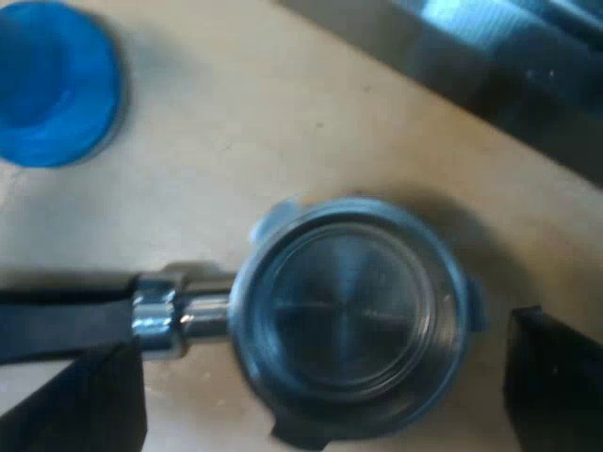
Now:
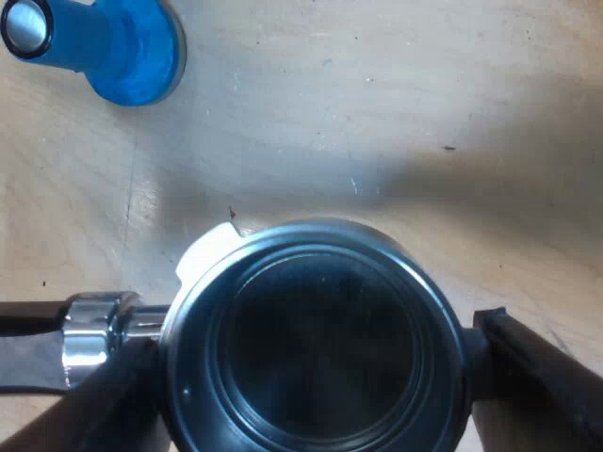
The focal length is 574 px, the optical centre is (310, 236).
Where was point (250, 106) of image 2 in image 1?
[191, 221]
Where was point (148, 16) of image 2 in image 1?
[89, 58]
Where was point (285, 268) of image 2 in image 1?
moved
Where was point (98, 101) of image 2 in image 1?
out of view
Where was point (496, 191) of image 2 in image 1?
[470, 434]
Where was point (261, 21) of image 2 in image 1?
[243, 122]
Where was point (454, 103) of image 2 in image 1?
hidden
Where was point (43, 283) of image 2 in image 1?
out of view
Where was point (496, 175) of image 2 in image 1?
[476, 415]
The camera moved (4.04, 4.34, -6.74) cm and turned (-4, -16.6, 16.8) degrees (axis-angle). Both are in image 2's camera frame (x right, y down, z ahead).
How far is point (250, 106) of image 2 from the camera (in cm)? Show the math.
In image 1: (191, 221)
Lens distortion: small
Corrected for the turn = (191, 221) rotated by (4, 16.6, -16.8) degrees = (352, 192)
Parallax in x = 352 − 250 = 102 px
Pixels from centre = 352 − 310 = 42 px
Depth = (focal length × move right − pixels from centre × move ahead) ÷ parallax = (574 × 4.04 − 42 × (-6.74)) ÷ 102 = (2318.96 − (-283.08)) ÷ 102 = 2602.04 ÷ 102 = 25.5 cm
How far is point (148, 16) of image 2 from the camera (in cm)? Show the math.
In image 1: (89, 58)
Lens distortion: small
Corrected for the turn = (89, 58) rotated by (4, 16.6, -16.8) degrees = (216, 74)
Parallax in x = 216 − 148 = 68 px
Pixels from centre = 216 − 310 = -94 px
Depth = (focal length × move right − pixels from centre × move ahead) ÷ parallax = (574 × 4.04 − (-94) × (-6.74)) ÷ 68 = (2318.96 − 633.56) ÷ 68 = 1685.4 ÷ 68 = 24.8 cm
